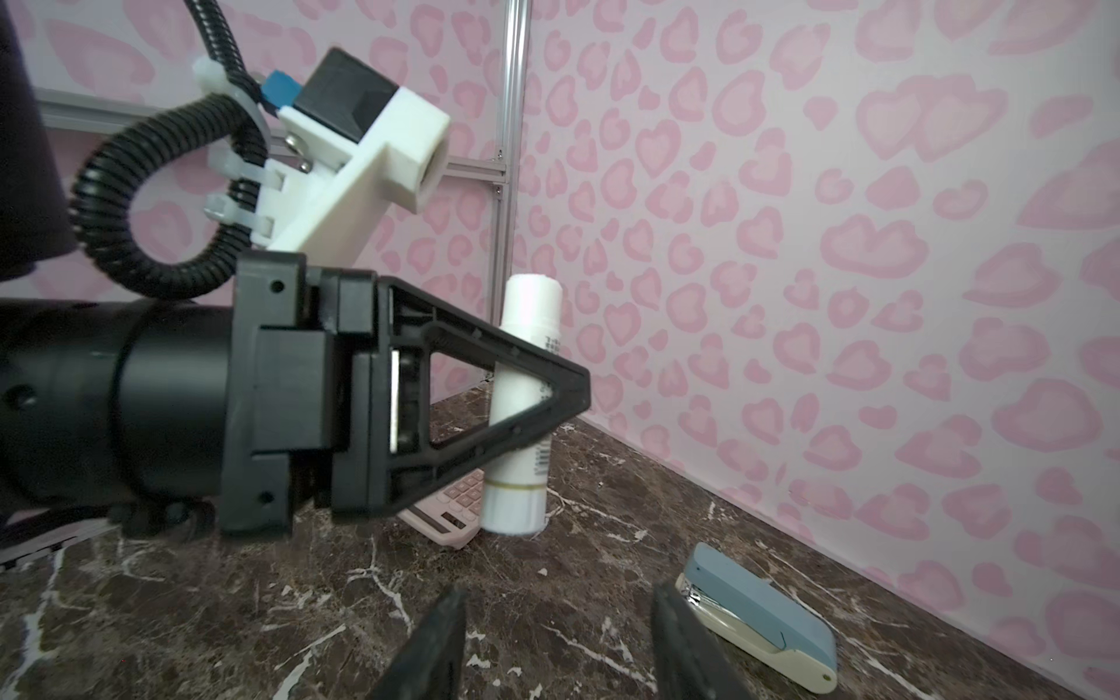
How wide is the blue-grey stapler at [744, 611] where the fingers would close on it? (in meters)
0.066 m
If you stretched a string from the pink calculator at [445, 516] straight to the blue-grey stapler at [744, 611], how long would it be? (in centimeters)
33.3 cm
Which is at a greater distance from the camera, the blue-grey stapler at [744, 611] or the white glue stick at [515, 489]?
The blue-grey stapler
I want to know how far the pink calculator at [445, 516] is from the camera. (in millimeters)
468 mm
